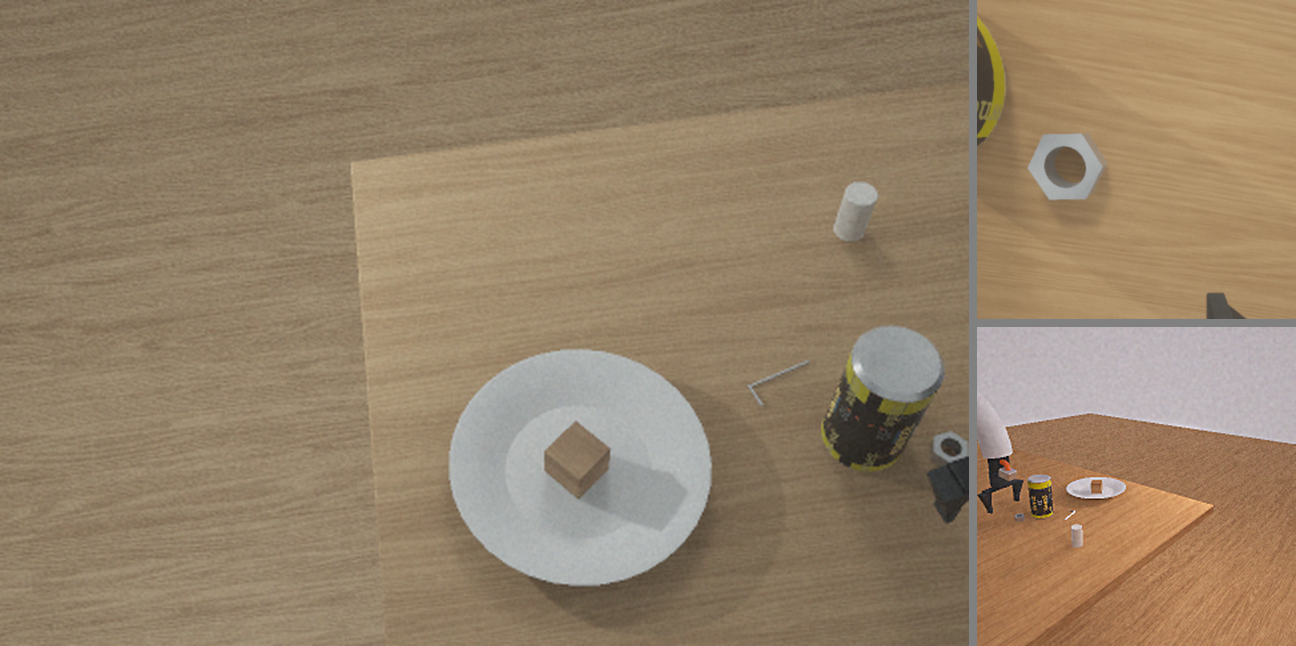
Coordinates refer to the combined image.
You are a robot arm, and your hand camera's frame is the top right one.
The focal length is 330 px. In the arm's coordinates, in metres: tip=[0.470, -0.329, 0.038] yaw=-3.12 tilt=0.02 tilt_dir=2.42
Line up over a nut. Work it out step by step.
Nut: at (1049, 171)
Going straight down, the gripper lands at: (1095, 277)
Gap right in the picture ≈ -0.013 m
Gap up in the picture ≈ 0.051 m
Picture right, in the arm's axes = (cos(yaw), sin(yaw)) = (cos(-3.12), sin(-3.12)) = (-1.000, -0.022)
Picture up, in the arm's axes = (-sin(yaw), cos(yaw)) = (0.022, -1.000)
Move = gap right × picture right + gap up × picture up = -0.013 × (-1.000, -0.022) + 0.051 × (0.022, -1.000) = (0.014, -0.051) m
Target = tip + move = (0.470, -0.329) + (0.014, -0.051) = (0.484, -0.380) m
Distance to move = √(0.014² + (-0.051)²) = 0.053 m
Lined up before the move (within 0.02 m)? 0.053 ≥ 0.02, so no
